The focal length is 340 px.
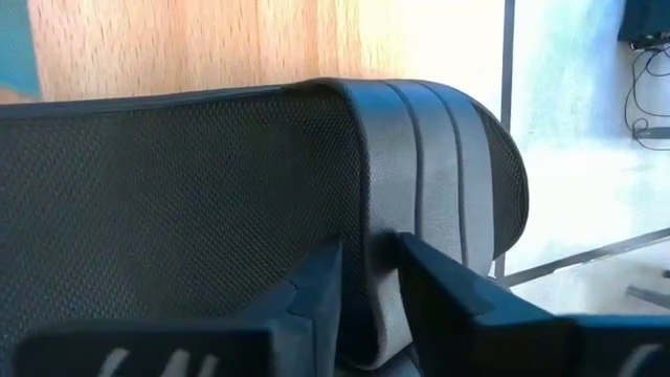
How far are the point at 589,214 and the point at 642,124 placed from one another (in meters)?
0.68

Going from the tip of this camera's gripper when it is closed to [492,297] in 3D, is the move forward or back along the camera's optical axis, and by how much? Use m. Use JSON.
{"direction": "back", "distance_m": 0.044}

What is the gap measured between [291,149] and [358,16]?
225 millimetres

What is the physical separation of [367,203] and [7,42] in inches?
9.38

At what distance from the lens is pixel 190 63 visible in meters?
0.24

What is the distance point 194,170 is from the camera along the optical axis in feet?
0.35

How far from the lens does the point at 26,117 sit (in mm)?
89

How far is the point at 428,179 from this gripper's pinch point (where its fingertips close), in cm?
2.9

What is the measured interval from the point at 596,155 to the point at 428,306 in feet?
7.69

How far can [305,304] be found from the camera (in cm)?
6.2

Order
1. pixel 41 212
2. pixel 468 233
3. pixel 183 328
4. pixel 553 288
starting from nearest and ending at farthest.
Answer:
1. pixel 183 328
2. pixel 41 212
3. pixel 468 233
4. pixel 553 288

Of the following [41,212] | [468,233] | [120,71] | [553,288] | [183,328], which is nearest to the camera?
[183,328]

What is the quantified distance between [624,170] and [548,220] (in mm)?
750

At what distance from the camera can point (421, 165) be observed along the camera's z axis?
4.31 inches

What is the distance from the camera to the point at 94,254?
0.10 metres

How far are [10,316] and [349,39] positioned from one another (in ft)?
0.90

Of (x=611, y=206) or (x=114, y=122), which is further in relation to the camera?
(x=611, y=206)

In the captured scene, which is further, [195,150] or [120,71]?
[120,71]

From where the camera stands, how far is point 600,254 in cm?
211.5

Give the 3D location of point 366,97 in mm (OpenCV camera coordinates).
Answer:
(8, -28, 102)

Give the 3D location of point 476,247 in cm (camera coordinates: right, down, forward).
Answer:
(5.5, 2.4, 13.7)

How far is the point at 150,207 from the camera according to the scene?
10.6cm

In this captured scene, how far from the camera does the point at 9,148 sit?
88 millimetres

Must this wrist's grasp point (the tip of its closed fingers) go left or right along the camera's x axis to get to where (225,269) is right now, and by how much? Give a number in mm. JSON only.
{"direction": "left", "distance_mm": 50}

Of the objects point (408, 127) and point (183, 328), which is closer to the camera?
point (183, 328)

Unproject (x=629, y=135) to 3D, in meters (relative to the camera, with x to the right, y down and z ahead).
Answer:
(1.765, -0.331, 2.041)

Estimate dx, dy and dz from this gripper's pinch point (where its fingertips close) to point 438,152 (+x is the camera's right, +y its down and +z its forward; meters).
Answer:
(0.023, -0.031, 0.006)
